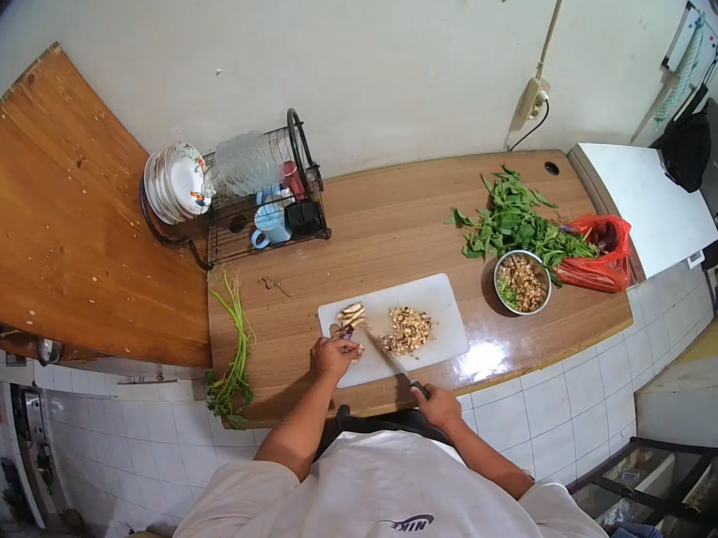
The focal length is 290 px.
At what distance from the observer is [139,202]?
1.751ft

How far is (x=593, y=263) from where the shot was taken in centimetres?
64.4

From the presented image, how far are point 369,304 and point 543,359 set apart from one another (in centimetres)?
53.1

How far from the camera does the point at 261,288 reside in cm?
81.7

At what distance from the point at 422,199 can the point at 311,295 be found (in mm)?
437

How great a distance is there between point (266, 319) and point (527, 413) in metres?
1.358

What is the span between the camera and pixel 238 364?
0.736m

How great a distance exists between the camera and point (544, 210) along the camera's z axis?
80.3cm

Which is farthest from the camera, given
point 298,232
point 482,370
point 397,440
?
point 298,232

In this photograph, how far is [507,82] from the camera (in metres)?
0.661

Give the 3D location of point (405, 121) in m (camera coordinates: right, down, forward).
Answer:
(0.137, -0.438, 0.772)

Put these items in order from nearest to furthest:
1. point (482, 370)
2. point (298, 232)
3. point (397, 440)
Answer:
point (397, 440) < point (482, 370) < point (298, 232)

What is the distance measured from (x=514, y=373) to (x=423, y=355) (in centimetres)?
27.3

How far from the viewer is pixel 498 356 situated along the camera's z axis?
0.692 m

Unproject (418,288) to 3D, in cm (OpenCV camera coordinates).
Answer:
(16.2, 5.3, 77.3)

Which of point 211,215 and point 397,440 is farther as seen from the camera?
point 211,215

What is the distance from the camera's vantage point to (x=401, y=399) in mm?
687

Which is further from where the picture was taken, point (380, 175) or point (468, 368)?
point (380, 175)

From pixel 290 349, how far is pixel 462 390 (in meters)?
0.477

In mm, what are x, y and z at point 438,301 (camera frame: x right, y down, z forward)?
(214, 89, 757)

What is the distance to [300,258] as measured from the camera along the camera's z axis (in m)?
0.841

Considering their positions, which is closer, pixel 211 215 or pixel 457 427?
pixel 457 427

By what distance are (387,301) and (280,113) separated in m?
0.593
